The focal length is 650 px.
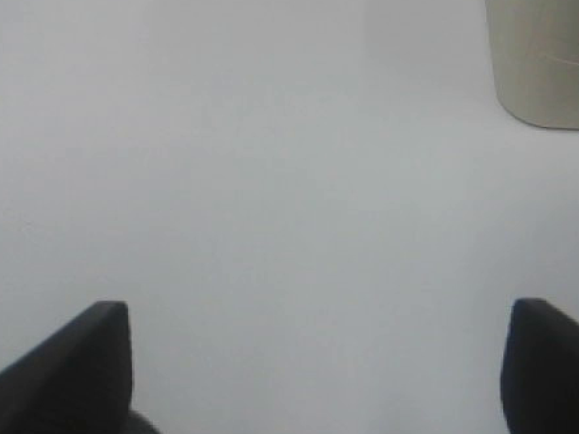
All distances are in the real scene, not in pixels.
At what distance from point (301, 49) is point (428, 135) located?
112mm

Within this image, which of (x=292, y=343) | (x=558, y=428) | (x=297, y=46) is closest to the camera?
(x=558, y=428)

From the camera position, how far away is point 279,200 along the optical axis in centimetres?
39.6

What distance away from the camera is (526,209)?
0.390 m

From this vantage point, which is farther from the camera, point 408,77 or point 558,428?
point 408,77

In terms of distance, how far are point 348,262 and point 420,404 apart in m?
0.086

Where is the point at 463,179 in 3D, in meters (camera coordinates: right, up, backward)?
(0.108, 0.023, -0.401)

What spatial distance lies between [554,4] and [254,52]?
20.3 cm

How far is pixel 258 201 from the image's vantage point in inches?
15.58

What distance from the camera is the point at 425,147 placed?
16.27 inches

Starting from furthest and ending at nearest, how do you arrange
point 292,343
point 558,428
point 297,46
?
point 297,46, point 292,343, point 558,428

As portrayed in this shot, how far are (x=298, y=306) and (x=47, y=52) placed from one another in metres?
0.254

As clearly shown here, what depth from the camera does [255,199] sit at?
15.62 inches

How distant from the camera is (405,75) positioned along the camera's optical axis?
0.443 m

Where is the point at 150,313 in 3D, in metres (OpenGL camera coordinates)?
(-0.075, -0.052, -0.363)

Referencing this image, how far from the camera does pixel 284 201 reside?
1.297ft

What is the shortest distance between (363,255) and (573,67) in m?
0.161

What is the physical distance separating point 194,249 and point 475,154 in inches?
7.26

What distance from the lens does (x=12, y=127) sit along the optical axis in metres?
0.425

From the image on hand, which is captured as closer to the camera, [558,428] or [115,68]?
[558,428]

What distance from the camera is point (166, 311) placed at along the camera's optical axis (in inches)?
14.31

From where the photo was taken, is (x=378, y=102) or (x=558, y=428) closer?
(x=558, y=428)

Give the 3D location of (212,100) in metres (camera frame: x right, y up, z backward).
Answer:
(-0.051, 0.078, -0.434)
